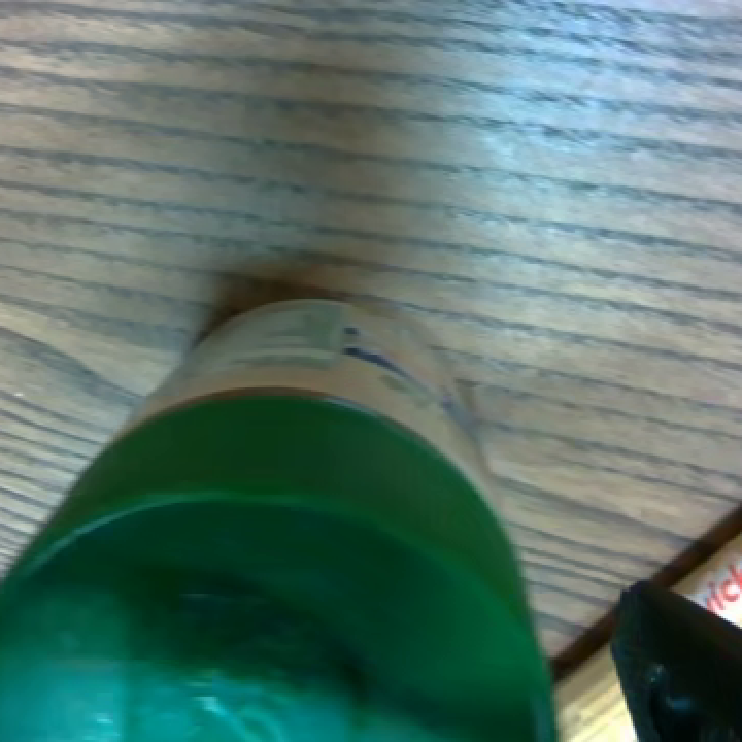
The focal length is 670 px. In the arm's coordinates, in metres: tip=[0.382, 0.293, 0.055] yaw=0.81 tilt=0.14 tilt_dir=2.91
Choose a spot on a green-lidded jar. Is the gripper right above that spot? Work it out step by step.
Green-lidded jar: at (258, 594)
Spot straight below the gripper: (325, 440)
Error right in the image: about -0.003 m
Error up in the image: about 0.019 m, ignoring height (the point only appears below the landing spot because of the viewpoint)
Image right, in the arm's axes = (cos(yaw), sin(yaw)) = (cos(0.81), sin(0.81)) = (0.689, 0.724)
Image up, in the arm's axes = (-sin(yaw), cos(yaw)) = (-0.724, 0.689)
Move = error right * image right + error up * image up = -0.003 * (0.689, 0.724) + 0.019 * (-0.724, 0.689) = (-0.016, 0.011) m
Target = tip + move = (0.382, 0.293) + (-0.016, 0.011) = (0.366, 0.304) m
Distance to move = sqrt((-0.016)^2 + 0.011^2) = 0.019 m
Lined up (within 0.02 m)? 0.019 < 0.02, so yes
